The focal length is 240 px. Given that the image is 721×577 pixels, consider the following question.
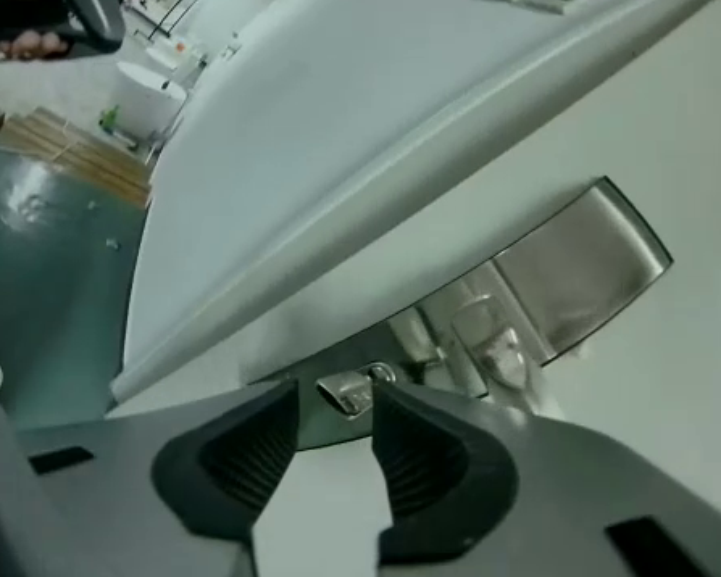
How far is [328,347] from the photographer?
0.587 feet

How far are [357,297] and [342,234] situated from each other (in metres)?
0.088

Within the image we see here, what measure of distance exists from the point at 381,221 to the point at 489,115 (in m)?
0.155

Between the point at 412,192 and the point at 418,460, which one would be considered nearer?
the point at 418,460

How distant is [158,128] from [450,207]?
9.924ft

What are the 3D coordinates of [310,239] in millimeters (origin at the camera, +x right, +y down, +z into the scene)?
(-55, -54, 260)

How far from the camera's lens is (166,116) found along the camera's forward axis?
5.340ft

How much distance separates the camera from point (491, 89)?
0.666 ft

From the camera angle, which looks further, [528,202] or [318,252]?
[318,252]

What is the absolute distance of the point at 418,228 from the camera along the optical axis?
0.170m

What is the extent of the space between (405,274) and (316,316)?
0.076 metres

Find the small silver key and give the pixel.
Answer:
(350, 390)

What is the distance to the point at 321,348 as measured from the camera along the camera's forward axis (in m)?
0.181

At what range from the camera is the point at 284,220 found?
315 millimetres

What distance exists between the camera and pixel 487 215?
15.0 cm

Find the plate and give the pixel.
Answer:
(592,261)

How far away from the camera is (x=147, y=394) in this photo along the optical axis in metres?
0.324

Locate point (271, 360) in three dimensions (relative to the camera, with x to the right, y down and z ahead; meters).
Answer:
(-0.076, 0.064, 0.201)
